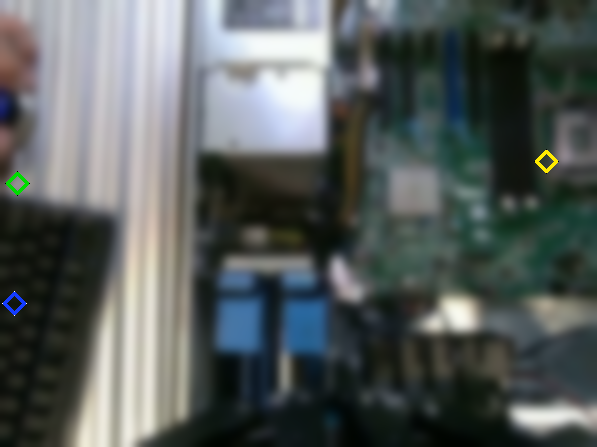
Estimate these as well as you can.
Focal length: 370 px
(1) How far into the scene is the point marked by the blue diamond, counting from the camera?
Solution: 30.2 cm.
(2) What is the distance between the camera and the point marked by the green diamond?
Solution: 34.5 cm.
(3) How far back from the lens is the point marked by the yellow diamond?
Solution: 32.6 cm.
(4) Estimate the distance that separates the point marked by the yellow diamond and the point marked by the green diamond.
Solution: 49.1 cm.
